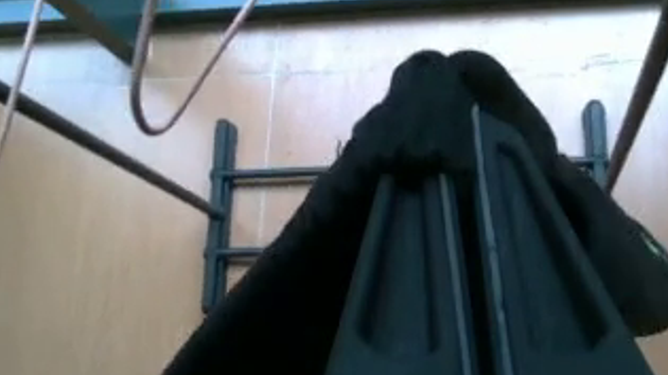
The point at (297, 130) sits 56.8 in from the camera.
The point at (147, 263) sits 57.1 in from the camera.
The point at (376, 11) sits 57.9 in from the camera.
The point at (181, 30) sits 62.3 in from the camera.
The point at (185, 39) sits 62.0 in from the camera.
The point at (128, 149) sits 60.4 in from the camera.
